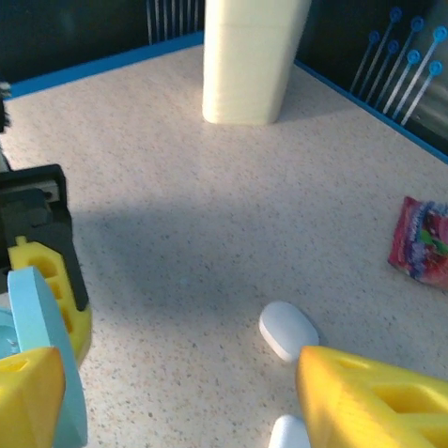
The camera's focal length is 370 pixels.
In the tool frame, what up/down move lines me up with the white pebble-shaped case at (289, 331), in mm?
Down 163 millimeters.

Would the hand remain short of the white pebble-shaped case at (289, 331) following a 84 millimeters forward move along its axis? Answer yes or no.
yes

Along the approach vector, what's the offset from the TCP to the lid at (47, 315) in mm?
Approx. 18 millimeters.

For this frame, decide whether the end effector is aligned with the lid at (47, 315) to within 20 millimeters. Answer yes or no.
no

